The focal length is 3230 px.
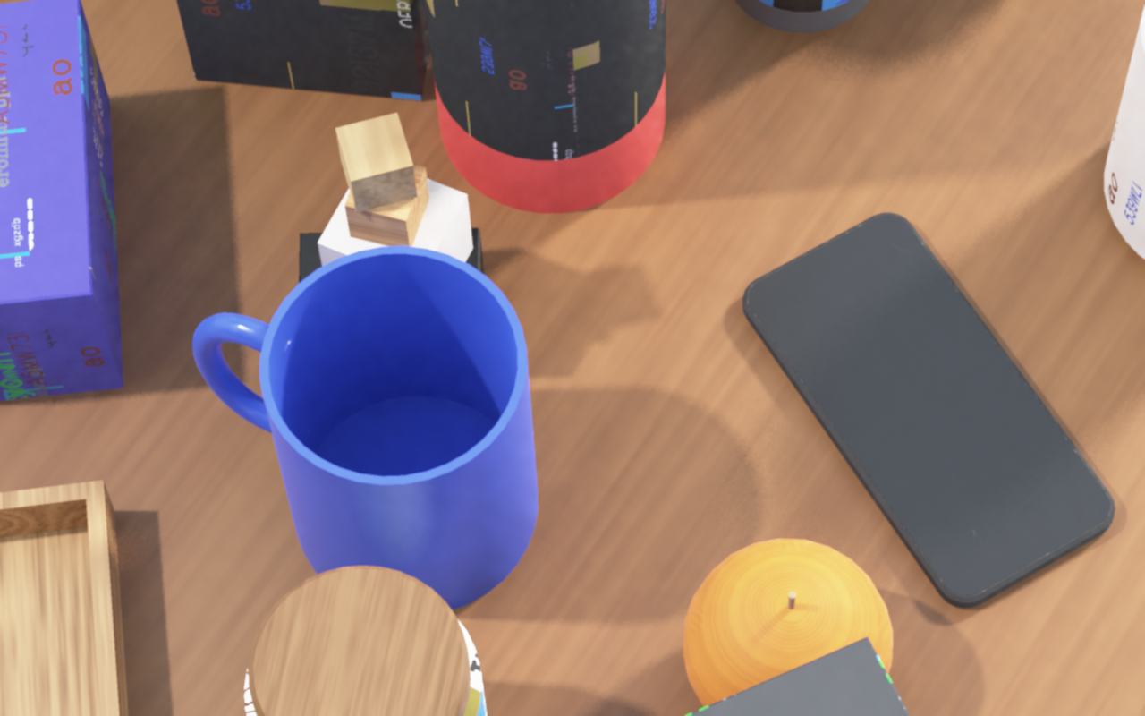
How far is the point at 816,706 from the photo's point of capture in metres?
1.01

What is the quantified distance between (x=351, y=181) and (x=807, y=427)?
8.04 inches

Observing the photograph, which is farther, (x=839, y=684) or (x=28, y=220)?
(x=28, y=220)

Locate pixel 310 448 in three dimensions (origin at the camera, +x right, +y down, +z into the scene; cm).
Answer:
(-9.6, 3.3, 118.0)

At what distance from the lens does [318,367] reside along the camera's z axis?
3.754ft

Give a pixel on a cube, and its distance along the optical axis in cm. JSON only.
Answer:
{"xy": [377, 162], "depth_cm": 110.5}

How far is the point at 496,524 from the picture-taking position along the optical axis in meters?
1.12

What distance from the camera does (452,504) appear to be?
1084 mm

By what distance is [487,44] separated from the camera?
3.727 feet

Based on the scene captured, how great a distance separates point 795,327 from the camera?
120.1cm

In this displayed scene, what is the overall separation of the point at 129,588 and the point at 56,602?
0.087 ft

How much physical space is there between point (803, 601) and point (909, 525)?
0.295 feet

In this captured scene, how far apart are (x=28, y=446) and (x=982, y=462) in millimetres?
352

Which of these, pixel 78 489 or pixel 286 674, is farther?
pixel 78 489

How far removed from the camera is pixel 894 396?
1.19 metres

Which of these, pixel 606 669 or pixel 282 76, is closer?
pixel 606 669

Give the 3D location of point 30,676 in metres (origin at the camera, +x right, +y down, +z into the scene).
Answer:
(-0.193, 0.113, 1.151)

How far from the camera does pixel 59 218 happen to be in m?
1.15
